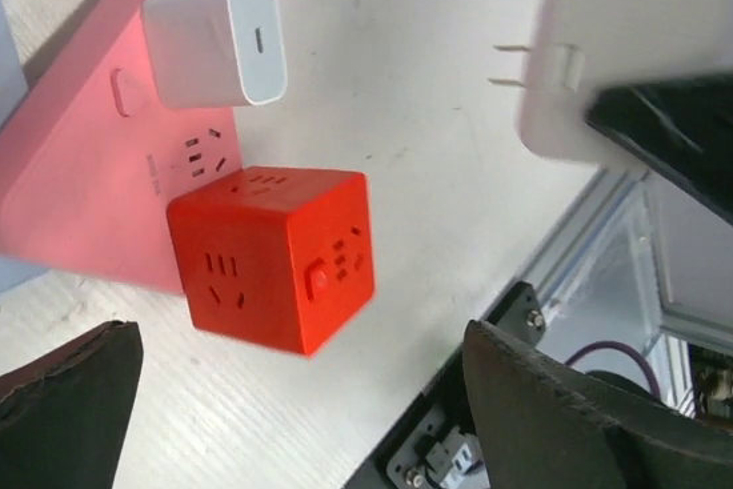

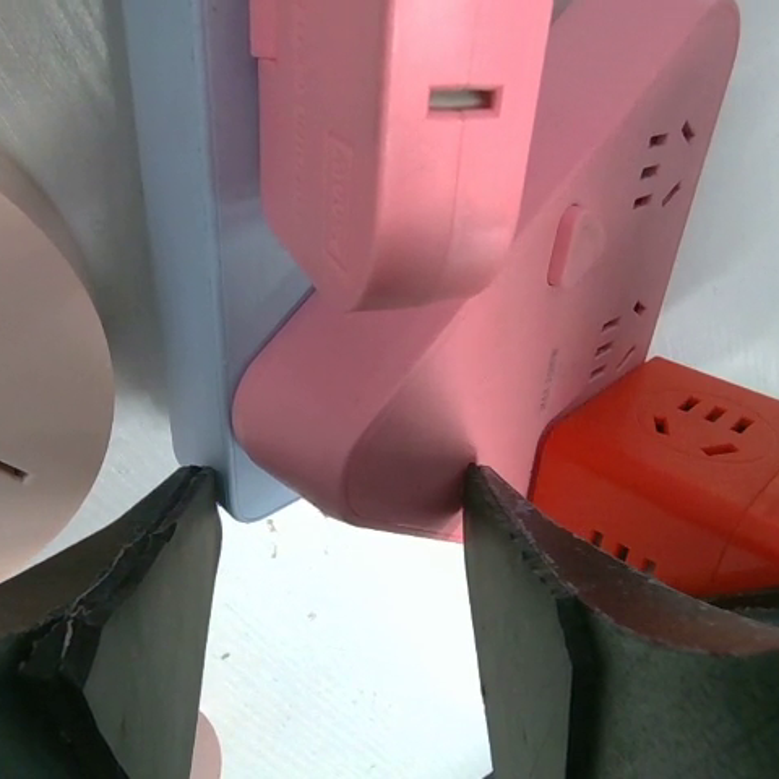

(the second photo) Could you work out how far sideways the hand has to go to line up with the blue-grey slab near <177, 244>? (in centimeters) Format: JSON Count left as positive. {"left_cm": 2.7}
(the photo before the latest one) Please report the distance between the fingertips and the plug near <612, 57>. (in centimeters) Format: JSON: {"answer_cm": 14.5}
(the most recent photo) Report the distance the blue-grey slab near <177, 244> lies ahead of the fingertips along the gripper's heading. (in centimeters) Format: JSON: {"answer_cm": 1.5}
